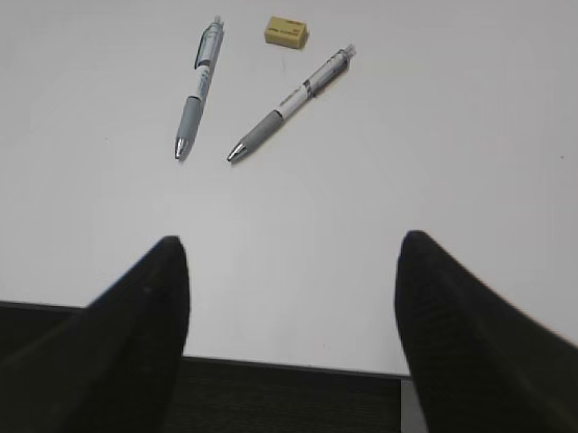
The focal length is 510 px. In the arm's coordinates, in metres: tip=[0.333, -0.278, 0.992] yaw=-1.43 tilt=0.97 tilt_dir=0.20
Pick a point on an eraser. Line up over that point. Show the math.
Eraser: at (283, 32)
Where the gripper would land: (319, 393)
Error right in the image ≈ -0.019 m
Error up in the image ≈ 0.279 m
Image right, in the arm's axes = (cos(yaw), sin(yaw)) = (cos(-1.43), sin(-1.43)) = (0.140, -0.990)
Image up, in the arm's axes = (-sin(yaw), cos(yaw)) = (0.990, 0.140)
Move = error right × image right + error up × image up = -0.019 × (0.140, -0.990) + 0.279 × (0.990, 0.140) = (0.274, 0.058) m
Goal = tip + move = (0.333, -0.278) + (0.274, 0.058) = (0.607, -0.220) m
Distance to move = √(0.274² + 0.058²) = 0.280 m
Lined up before moving (within 0.02 m)? 0.280 ≥ 0.02, so no
